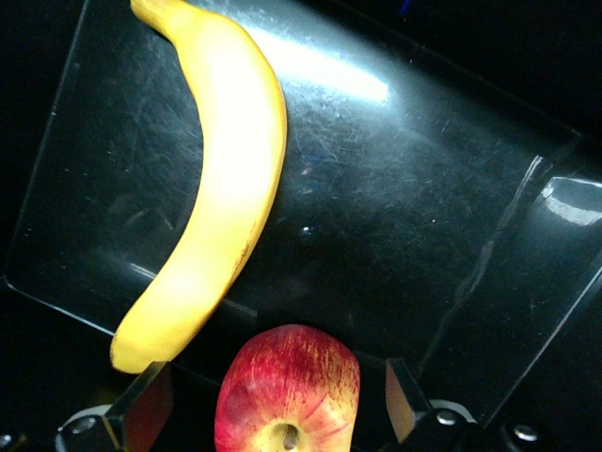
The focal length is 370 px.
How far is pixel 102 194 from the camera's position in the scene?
0.653 ft

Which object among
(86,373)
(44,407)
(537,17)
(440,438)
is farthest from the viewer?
(86,373)

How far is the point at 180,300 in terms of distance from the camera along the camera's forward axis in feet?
0.553

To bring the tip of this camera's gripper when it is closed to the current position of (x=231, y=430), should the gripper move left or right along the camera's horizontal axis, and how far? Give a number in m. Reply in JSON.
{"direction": "left", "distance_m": 0.020}

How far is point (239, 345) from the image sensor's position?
0.215 metres

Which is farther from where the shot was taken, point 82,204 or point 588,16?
point 82,204

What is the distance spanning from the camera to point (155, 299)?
0.170 m

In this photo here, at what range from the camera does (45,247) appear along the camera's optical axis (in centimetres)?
20.8

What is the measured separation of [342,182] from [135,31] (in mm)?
127

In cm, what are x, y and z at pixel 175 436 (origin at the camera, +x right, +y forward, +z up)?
(-6.5, 18.2, -10.4)

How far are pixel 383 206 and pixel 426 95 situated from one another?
5.8cm

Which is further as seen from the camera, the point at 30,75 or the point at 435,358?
the point at 435,358

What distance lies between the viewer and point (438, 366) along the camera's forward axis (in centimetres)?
21.1

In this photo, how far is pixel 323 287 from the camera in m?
0.204

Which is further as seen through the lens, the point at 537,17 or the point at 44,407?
the point at 44,407

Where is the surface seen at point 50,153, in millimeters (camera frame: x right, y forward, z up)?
(-137, 195, 41)

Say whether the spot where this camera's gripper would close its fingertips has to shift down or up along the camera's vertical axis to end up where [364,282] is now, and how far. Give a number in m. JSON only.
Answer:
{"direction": "up", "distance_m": 0.033}

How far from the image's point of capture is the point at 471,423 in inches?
4.06

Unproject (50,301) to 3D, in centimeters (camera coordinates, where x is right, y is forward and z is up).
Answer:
(-15.2, 21.6, -4.3)

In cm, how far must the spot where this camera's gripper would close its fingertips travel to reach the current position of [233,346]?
6.0

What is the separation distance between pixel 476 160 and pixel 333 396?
0.436 feet

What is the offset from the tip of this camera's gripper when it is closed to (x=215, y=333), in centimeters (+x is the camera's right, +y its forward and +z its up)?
(-4.1, 5.0, 0.1)

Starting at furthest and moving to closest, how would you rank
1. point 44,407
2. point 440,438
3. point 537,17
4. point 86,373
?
point 86,373 > point 44,407 > point 537,17 > point 440,438

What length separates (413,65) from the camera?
175mm

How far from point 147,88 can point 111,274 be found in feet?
0.348

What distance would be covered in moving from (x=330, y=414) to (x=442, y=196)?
0.118m

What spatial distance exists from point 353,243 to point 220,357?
0.105 m
